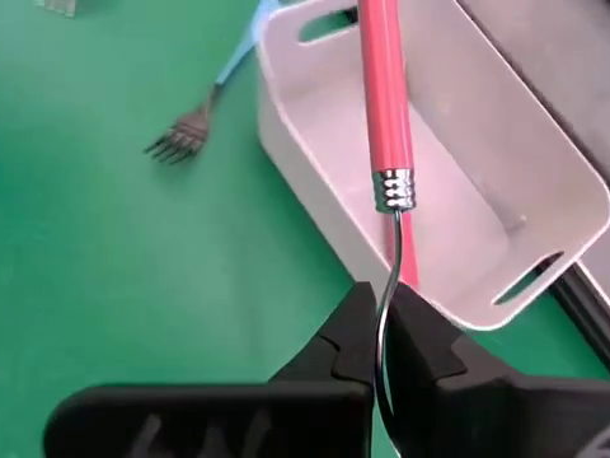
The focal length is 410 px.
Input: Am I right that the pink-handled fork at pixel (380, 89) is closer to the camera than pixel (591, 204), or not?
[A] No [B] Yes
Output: [B] Yes
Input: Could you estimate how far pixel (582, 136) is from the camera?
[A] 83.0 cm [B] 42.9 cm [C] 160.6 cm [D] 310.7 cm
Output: [C] 160.6 cm
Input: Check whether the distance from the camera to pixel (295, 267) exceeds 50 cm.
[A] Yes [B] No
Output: [B] No
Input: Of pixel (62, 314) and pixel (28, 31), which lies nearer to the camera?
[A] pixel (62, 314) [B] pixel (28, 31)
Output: [A] pixel (62, 314)
